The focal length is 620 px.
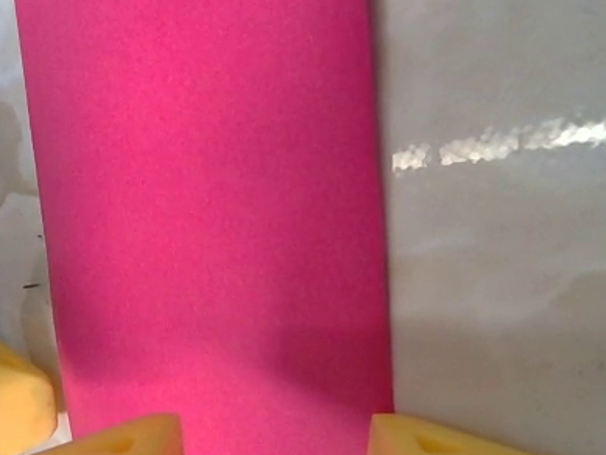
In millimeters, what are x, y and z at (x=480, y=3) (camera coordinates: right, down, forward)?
(21, -27, 73)

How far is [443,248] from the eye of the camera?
0.08 metres

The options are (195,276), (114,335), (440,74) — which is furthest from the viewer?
(114,335)

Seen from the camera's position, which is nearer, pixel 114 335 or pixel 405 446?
pixel 405 446

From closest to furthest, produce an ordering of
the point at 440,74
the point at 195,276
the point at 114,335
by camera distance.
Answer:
1. the point at 440,74
2. the point at 195,276
3. the point at 114,335

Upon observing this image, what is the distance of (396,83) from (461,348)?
3.7 cm

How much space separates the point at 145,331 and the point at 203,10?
64 mm

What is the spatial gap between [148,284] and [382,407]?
53mm

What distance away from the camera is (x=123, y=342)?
13.0 centimetres

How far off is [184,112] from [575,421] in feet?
0.25

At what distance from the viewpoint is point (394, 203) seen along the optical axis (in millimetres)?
86

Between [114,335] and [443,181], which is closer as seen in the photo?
[443,181]

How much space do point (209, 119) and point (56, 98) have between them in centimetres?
4.8

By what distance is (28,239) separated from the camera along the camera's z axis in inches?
6.00

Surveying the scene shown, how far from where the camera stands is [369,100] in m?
0.08

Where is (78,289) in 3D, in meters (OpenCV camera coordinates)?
(-0.051, 0.014, 0.138)

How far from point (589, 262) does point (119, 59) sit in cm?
8.8

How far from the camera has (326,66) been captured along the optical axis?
0.285 ft

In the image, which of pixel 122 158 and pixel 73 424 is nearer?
pixel 122 158

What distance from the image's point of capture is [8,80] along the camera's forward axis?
144 millimetres

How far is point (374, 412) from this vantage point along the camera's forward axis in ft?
0.31

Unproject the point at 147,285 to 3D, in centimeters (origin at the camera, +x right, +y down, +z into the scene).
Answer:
(-3.1, 1.2, 12.1)

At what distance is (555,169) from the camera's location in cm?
7.2
